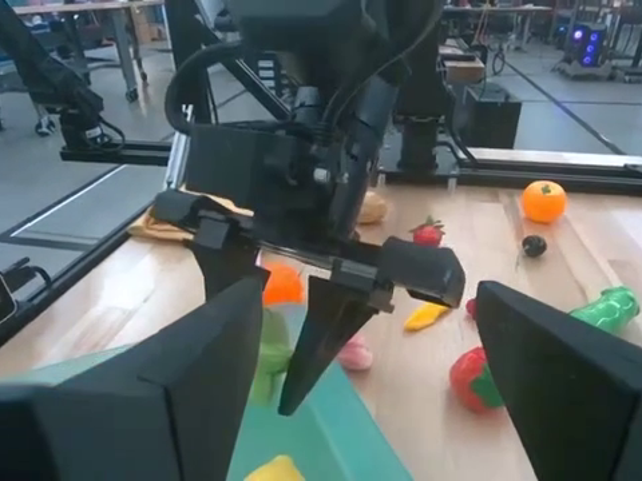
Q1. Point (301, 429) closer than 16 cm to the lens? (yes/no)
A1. no

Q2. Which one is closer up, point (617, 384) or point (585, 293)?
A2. point (617, 384)

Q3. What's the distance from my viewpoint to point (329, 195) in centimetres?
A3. about 21.2 cm

